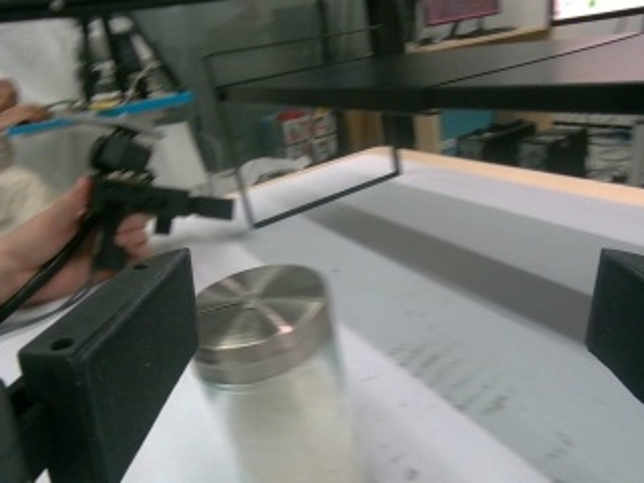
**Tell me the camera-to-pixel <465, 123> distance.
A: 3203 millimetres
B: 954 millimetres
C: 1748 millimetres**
A: 3203 millimetres

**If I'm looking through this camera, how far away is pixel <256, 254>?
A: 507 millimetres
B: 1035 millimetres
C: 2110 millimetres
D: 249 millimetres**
A: 507 millimetres

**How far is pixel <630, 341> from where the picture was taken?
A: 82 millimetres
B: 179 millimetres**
A: 82 millimetres

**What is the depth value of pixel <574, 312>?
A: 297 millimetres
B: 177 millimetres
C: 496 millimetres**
A: 297 millimetres

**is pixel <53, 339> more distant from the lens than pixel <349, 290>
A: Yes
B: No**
B: No

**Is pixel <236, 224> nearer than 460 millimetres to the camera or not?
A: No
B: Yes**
A: No

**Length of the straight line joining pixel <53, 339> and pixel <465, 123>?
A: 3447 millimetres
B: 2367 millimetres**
A: 3447 millimetres

